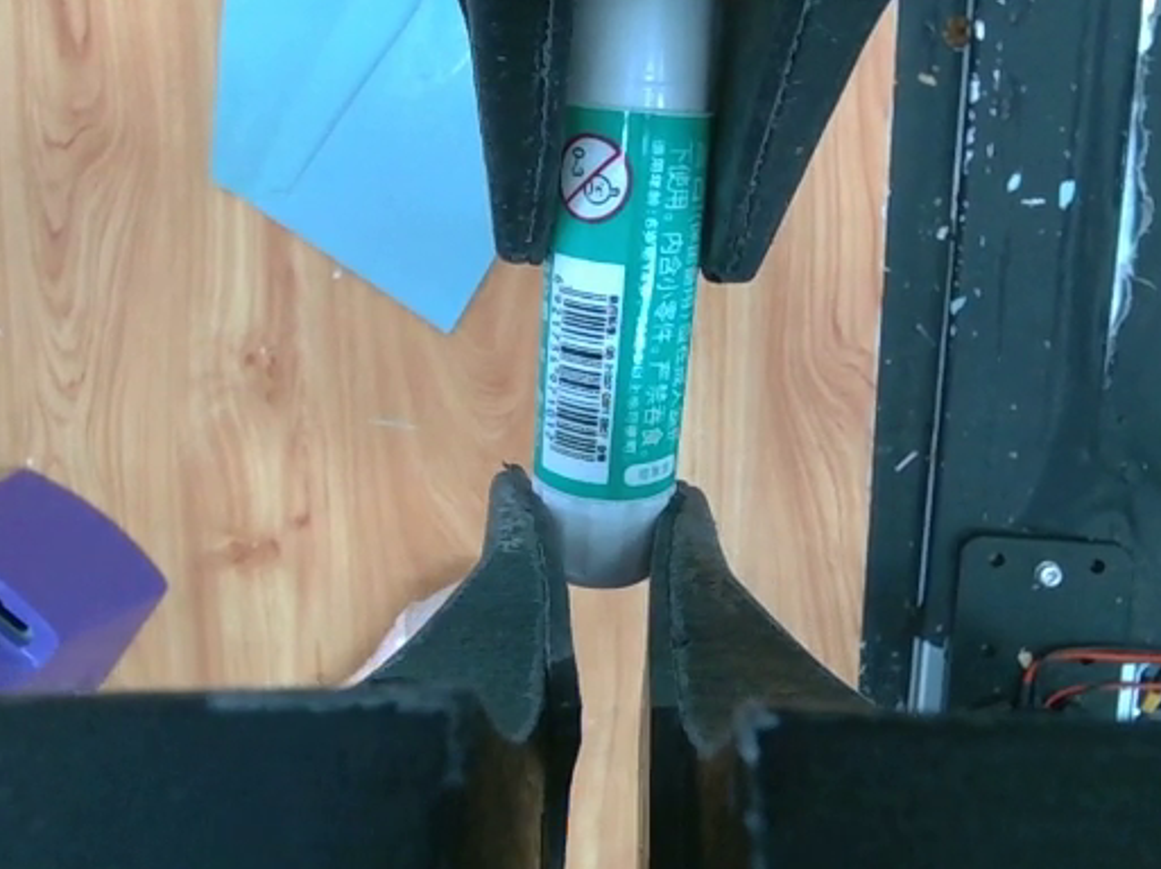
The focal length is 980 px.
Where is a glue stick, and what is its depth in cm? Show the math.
Location: (623, 265)
Edge pixels: (546, 272), (694, 287)
Size in pixels = sqrt((694 - 546)^2 + (287 - 272)^2) = 149 px
Actual size: about 1.8 cm
Distance from the camera = focal length * actual size / size in pixels = 980 * 1.8 / 149 = 11.8 cm
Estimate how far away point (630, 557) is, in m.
0.11
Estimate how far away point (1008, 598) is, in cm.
41.3
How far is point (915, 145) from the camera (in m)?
0.40
